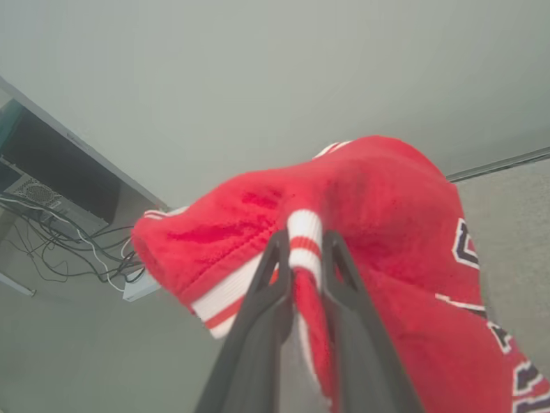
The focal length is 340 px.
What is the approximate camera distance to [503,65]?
456 millimetres

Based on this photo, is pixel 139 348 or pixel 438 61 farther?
pixel 139 348

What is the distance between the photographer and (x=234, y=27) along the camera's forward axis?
0.462 m

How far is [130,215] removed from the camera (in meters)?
1.367

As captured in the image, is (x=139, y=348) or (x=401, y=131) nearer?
(x=401, y=131)

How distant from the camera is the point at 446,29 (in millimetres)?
426

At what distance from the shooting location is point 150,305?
1.034 meters

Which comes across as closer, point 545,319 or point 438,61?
point 545,319

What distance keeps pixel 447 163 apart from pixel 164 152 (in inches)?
21.50

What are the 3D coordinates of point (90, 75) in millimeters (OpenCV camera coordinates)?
(-286, -204, 552)

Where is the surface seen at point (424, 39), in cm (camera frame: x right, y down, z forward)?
(20.4, -22.9, 44.1)

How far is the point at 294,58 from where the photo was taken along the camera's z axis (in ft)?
1.606

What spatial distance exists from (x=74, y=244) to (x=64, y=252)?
86mm

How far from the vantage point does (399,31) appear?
43.8 cm

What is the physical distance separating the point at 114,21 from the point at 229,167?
0.315 metres

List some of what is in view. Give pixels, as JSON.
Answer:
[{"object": "red jersey", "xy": [396, 229]}]

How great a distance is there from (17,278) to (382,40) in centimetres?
174.1

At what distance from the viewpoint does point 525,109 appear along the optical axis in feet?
1.665
